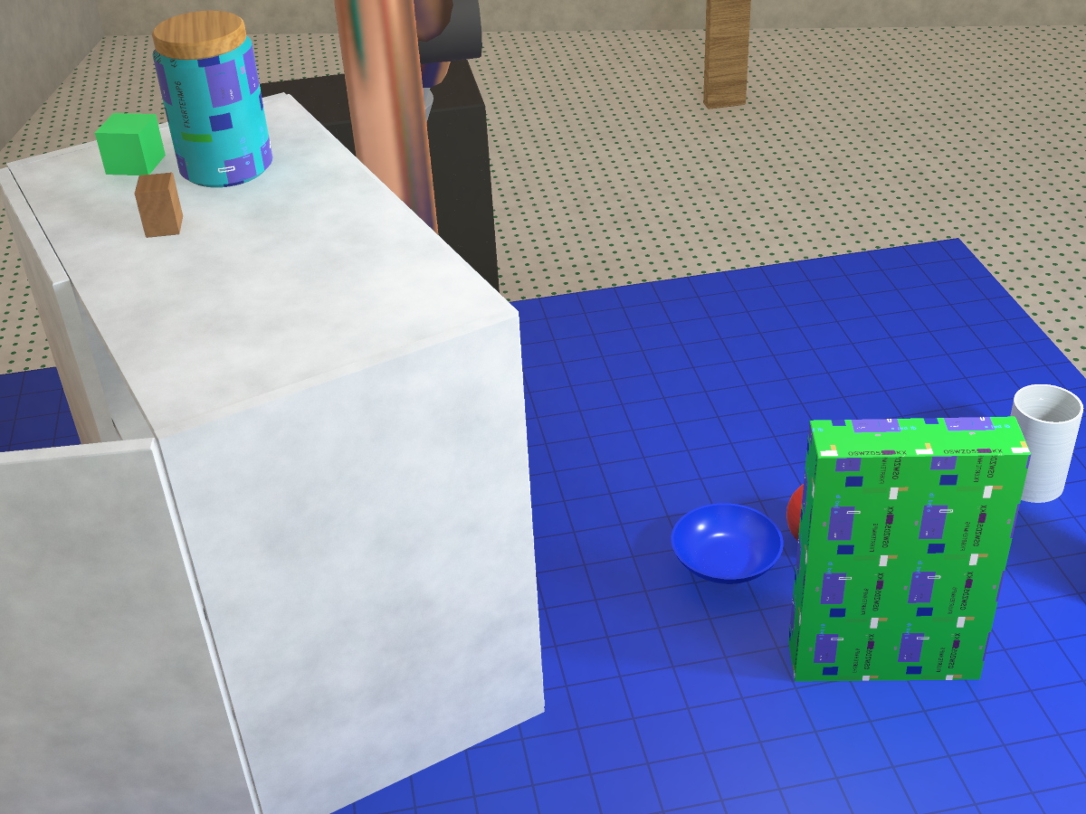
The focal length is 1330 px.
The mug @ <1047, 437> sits 1.45 m from the camera.
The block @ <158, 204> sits 1.13 m from the camera.
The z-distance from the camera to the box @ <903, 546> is 1.20 m.
